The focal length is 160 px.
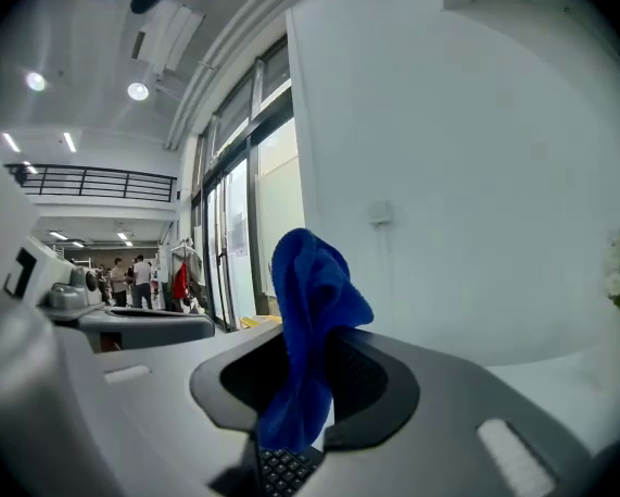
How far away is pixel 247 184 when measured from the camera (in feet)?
5.517

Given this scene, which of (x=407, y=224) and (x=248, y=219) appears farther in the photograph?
(x=248, y=219)

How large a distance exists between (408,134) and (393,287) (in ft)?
1.983

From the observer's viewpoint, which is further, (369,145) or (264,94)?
(264,94)

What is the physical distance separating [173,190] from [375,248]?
5241 millimetres

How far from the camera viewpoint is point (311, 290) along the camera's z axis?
0.298 feet

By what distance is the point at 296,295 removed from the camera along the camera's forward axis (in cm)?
8.8

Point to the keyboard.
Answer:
(285, 470)

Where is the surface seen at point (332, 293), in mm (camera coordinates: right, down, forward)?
(12, 24, 87)

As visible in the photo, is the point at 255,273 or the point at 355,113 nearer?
the point at 355,113

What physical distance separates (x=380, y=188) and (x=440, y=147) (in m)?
0.280

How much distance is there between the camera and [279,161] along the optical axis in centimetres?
148.5

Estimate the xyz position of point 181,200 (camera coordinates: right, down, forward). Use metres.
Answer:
(-2.929, -1.070, 3.091)

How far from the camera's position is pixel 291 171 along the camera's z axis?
1.384 meters

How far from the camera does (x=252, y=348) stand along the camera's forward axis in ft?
0.227

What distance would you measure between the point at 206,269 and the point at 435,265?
305.3 cm

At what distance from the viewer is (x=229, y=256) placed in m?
2.062

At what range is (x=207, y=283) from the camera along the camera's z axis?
2.566m

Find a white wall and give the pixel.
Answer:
[479,163]
